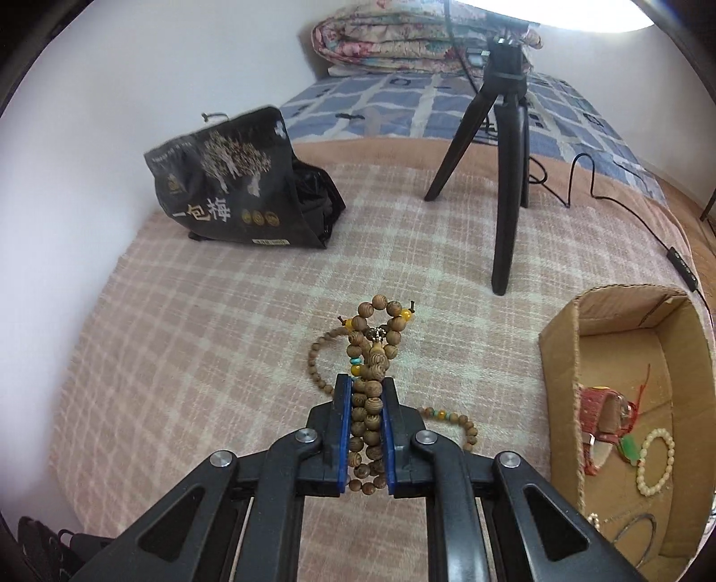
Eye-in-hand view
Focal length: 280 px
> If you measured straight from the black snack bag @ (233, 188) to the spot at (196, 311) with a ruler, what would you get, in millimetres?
Straight line: 136 mm.
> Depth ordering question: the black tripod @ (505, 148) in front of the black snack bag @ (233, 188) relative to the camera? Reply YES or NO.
YES
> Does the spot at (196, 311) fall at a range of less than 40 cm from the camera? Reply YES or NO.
YES
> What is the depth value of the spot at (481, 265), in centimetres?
22.8 cm.
